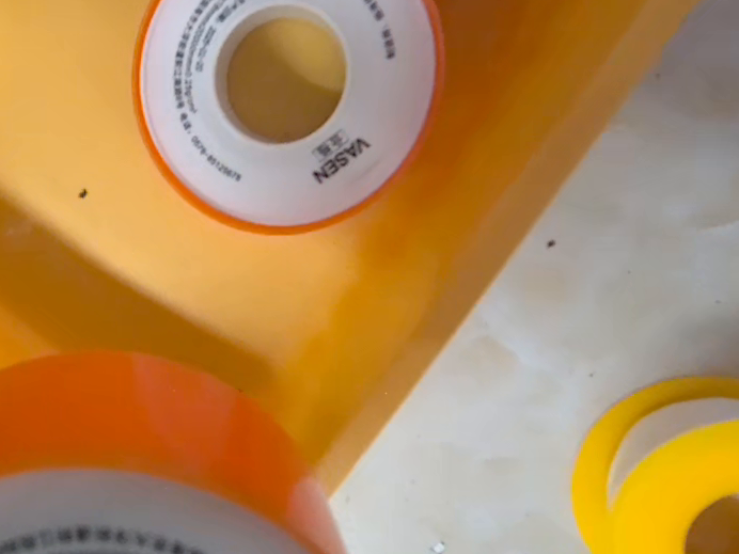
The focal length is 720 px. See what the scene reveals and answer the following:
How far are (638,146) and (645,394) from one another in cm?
5.7

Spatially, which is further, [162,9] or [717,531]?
[717,531]

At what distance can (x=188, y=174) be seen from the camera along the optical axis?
0.600ft

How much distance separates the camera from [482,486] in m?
0.220

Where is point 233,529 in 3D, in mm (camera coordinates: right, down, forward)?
(-16, 28, 86)

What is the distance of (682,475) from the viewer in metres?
0.192

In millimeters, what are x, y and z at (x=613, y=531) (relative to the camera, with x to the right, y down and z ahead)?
(49, 52, 195)

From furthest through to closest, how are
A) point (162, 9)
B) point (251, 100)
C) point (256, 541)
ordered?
1. point (251, 100)
2. point (162, 9)
3. point (256, 541)

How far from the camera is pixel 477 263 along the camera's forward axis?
0.503ft

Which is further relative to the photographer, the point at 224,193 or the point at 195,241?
the point at 195,241

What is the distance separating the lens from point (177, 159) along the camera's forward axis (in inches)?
7.18

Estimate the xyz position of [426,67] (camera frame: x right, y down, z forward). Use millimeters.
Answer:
(11, -46, 182)

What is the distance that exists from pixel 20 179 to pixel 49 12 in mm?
49

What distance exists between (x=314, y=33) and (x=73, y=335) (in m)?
0.109

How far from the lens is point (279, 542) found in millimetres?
87

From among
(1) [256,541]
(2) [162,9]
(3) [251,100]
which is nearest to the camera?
(1) [256,541]

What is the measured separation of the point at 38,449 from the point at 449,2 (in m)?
0.156

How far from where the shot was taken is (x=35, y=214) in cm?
20.4

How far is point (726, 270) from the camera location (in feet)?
0.697

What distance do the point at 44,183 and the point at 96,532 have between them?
0.148m

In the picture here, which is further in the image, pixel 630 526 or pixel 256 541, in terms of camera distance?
pixel 630 526

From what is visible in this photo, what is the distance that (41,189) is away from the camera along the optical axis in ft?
0.666
